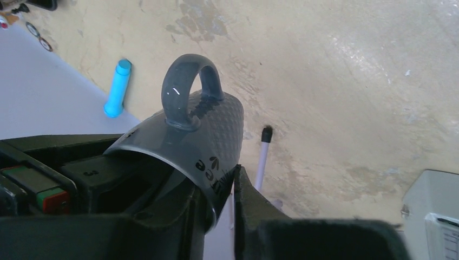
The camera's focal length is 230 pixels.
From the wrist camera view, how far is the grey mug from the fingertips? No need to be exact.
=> The distance separating the grey mug from the fingertips is 4 cm.
